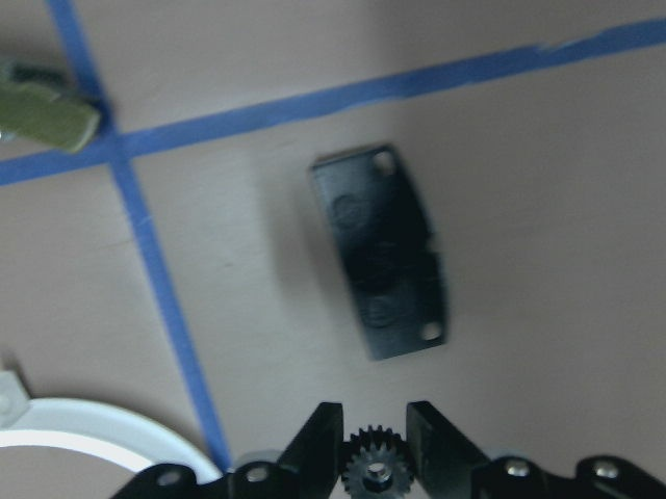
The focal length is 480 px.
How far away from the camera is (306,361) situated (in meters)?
0.209

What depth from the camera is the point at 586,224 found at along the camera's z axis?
194 millimetres

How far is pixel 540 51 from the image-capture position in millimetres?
176

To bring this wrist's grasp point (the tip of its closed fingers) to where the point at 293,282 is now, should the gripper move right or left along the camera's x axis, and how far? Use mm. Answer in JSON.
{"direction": "left", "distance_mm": 30}

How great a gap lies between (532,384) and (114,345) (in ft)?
0.597

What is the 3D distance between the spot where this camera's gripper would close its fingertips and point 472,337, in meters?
0.069

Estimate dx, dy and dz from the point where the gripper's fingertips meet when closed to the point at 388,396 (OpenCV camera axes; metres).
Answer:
(0.011, 0.007, 0.053)

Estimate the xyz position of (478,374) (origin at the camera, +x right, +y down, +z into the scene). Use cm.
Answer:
(6.2, 5.4, 21.2)

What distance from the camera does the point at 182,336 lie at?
205 mm

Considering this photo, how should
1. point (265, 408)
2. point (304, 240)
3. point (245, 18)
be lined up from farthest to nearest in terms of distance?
point (265, 408) > point (304, 240) > point (245, 18)

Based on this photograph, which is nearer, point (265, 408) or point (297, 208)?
point (297, 208)

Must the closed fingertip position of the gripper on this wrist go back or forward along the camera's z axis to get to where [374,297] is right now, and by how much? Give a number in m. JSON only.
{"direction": "forward", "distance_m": 0.039}

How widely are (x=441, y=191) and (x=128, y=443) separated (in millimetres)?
175

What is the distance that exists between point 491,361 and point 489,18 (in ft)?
0.450

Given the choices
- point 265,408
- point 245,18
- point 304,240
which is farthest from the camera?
point 265,408

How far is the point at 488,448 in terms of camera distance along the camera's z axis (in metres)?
0.223

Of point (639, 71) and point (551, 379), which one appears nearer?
point (639, 71)

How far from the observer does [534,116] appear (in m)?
0.181

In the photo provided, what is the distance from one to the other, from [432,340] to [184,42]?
0.151 metres

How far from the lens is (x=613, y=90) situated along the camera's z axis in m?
0.180

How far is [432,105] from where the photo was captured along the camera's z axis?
0.179m

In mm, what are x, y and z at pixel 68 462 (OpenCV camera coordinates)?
(-122, 96, 220)

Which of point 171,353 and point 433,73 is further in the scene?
point 171,353

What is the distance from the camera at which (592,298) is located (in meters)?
0.203

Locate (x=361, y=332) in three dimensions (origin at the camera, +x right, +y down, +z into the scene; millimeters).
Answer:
(11, 34, 205)

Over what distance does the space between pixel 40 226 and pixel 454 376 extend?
0.182m

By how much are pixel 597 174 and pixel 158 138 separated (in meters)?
0.170
